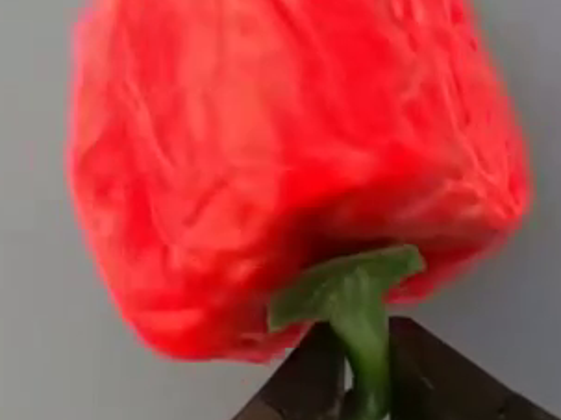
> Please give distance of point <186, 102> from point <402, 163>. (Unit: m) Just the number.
0.033
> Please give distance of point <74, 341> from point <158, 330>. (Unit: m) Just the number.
0.096
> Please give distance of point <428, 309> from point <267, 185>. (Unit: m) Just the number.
0.075
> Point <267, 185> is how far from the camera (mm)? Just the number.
79
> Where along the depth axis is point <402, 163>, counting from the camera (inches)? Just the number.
3.1
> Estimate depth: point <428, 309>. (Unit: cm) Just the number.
13.9
